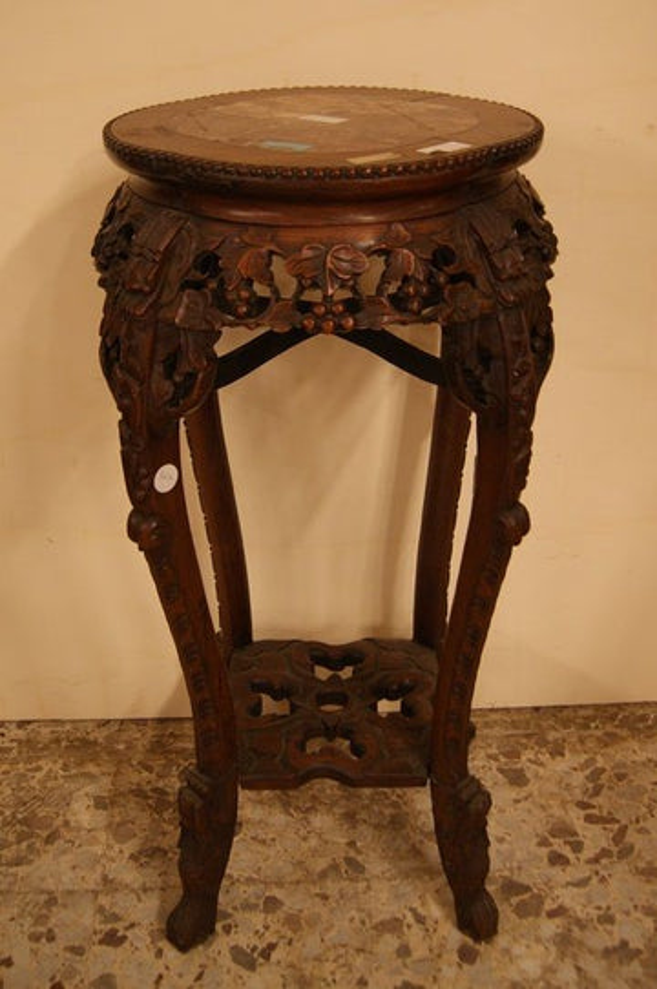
Operator: What distance separates the antique plant stand from the camera (metres)? No need to be exact.
Robot: 1.4 m
Operator: Is the carved claw foot near (201, 854) more distant from the camera than 2 m? (yes/no)
Robot: No
Operator: I'd like the distance from the camera to the cabriole leg near (475, 595). I need it in metres. No need to be exact.
Robot: 1.6 m
Operator: How far into the scene is the spot at pixel (391, 588), counting from the camera (metres)? No need to be exact.
Robot: 2.1 m
